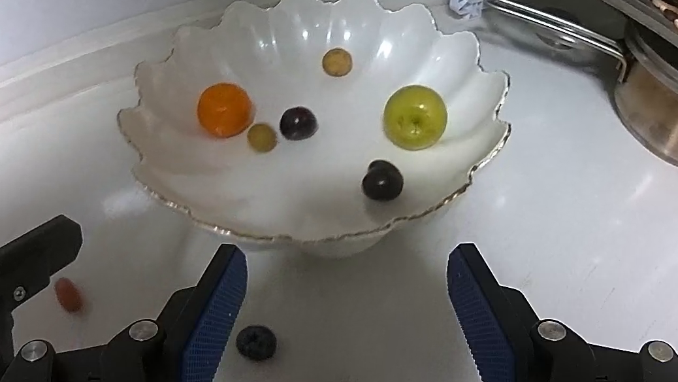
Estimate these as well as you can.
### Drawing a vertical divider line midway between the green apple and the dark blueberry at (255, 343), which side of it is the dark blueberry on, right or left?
Left.

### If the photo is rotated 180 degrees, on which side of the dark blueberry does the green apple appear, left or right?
Left.

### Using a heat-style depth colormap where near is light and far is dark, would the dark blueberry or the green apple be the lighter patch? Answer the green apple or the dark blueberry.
The dark blueberry.

